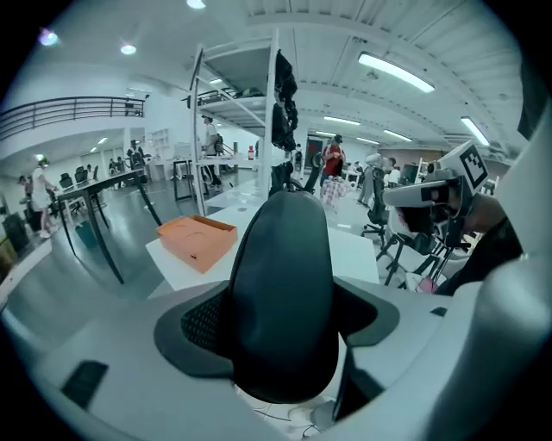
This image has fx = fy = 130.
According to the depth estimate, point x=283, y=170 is 1263 mm from the camera.
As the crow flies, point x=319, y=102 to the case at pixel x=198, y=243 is 5394 mm.
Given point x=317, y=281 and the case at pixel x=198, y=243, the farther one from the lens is the case at pixel x=198, y=243.
